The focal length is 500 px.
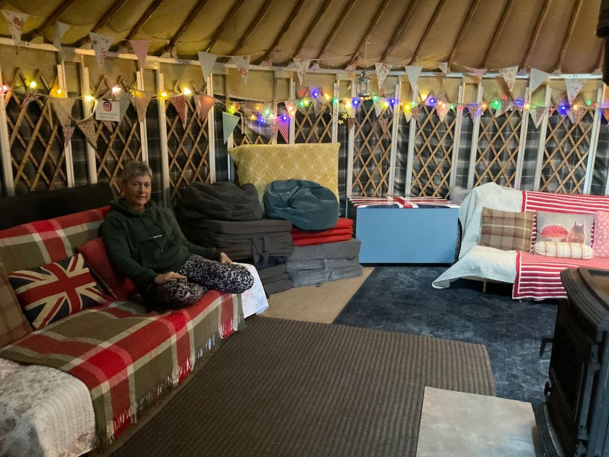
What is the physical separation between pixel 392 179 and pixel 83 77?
104 inches

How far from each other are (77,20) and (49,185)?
949 millimetres

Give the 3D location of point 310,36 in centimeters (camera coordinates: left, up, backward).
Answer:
(-5, 146, -385)

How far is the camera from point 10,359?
176 centimetres

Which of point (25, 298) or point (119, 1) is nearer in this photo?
point (25, 298)

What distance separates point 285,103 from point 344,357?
7.57 feet

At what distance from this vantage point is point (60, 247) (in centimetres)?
232

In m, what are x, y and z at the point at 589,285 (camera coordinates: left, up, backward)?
(-0.96, -0.19, -1.69)

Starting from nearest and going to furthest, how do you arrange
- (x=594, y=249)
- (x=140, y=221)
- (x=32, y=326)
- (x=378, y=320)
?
(x=32, y=326) < (x=140, y=221) < (x=378, y=320) < (x=594, y=249)

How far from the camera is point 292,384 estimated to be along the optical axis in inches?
89.6

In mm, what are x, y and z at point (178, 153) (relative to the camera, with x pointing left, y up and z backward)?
(929, 555, -3725)

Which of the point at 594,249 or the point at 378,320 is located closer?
the point at 378,320

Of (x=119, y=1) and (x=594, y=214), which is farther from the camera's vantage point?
(x=594, y=214)

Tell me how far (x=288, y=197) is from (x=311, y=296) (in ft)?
2.47

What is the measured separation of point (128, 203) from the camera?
2502 millimetres

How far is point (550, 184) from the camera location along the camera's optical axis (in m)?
4.41

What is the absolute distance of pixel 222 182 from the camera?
357cm

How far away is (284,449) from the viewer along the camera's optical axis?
1.82 meters

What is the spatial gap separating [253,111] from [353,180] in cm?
109

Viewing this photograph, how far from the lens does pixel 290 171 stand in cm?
395

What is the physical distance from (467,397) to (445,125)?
2.94m

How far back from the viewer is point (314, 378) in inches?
91.6

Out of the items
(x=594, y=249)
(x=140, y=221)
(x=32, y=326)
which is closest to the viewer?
(x=32, y=326)
